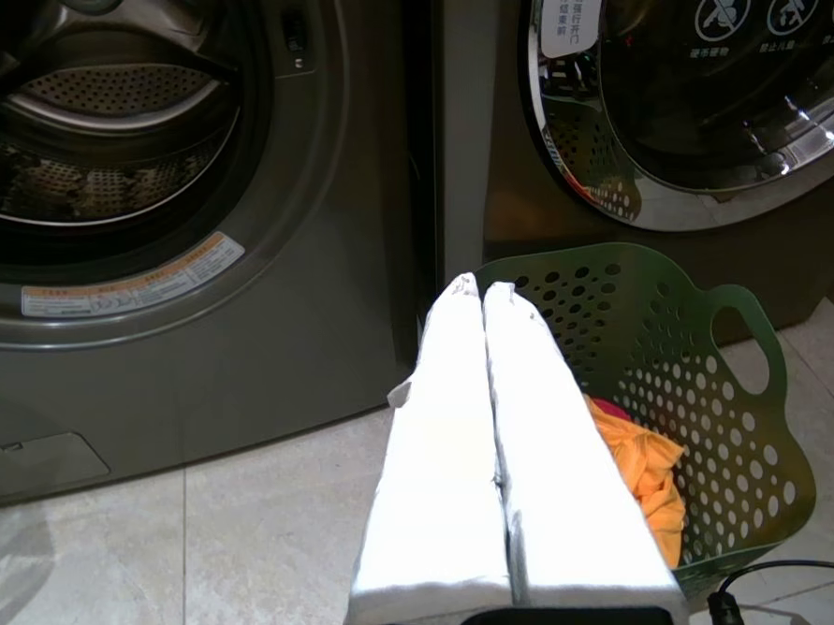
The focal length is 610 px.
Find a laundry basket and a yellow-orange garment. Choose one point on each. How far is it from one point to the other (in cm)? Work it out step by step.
Laundry basket: pixel (626, 310), depth ≈ 81.6 cm
Yellow-orange garment: pixel (647, 455), depth ≈ 73.5 cm
Difference across the image ≈ 18.1 cm
Depth difference = 81.6 - 73.5 = 8.1 cm
Distance = sqrt(difference across the image^2 + depth difference^2) = sqrt(18.1^2 + 8.1^2) = 19.8 cm
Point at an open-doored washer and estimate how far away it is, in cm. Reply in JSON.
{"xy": [119, 260], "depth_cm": 66.3}
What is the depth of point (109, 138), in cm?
103.2
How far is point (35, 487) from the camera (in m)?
0.853
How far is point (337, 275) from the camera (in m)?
0.738
